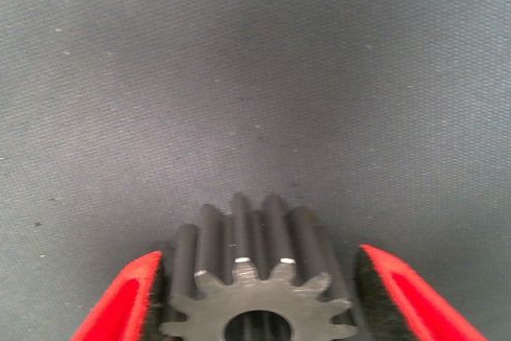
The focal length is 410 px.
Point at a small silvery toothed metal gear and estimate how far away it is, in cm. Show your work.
Position in the image: (259, 295)
Edge pixels: (177, 310), (343, 278)
Span in pixels = √((343 - 177)² + (310 - 278)²) = 169 px
Real span ≈ 3.4 cm
Distance = focal length · real span / span in pixels = 410 · 3.4 / 169 = 8.2 cm
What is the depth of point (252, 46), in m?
0.083
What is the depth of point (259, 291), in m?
0.077
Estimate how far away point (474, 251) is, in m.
0.106
